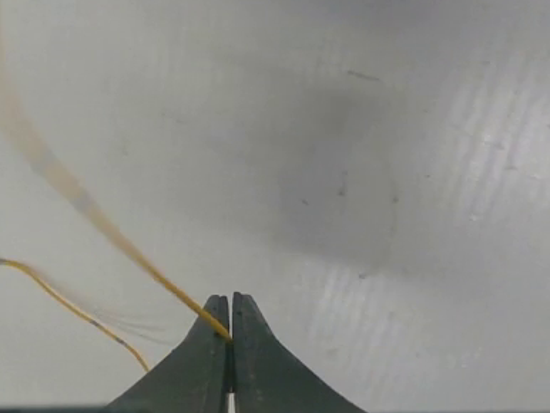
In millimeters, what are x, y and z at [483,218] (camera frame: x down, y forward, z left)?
(4, 181, -65)

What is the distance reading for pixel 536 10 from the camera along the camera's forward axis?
0.166m

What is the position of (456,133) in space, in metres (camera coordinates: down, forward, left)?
(-0.022, 0.176, -0.055)

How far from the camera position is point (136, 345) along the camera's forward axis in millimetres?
216

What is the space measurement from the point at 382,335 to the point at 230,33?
0.375 ft

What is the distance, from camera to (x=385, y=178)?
0.183m

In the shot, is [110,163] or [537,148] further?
[110,163]

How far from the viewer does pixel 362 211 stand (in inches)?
7.36

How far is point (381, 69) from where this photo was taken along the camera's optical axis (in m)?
0.176

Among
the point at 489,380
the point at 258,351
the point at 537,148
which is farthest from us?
the point at 489,380

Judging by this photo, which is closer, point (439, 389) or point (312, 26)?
point (312, 26)

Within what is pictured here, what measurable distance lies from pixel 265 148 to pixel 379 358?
0.277 feet

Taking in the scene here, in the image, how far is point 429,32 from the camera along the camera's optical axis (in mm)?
172

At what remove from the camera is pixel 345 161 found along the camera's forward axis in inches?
7.25

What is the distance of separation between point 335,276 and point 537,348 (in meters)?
0.070

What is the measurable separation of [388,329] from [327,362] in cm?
2.6

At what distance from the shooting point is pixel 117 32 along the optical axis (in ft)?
0.615

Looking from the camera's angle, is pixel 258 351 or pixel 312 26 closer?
pixel 258 351

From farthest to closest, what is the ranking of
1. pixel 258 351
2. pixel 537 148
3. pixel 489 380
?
pixel 489 380
pixel 537 148
pixel 258 351

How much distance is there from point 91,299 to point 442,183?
0.137m

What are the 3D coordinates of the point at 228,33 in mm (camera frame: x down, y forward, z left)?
(-56, 181, 15)

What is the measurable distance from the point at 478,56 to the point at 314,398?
0.420ft

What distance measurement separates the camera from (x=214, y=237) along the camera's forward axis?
0.652 ft
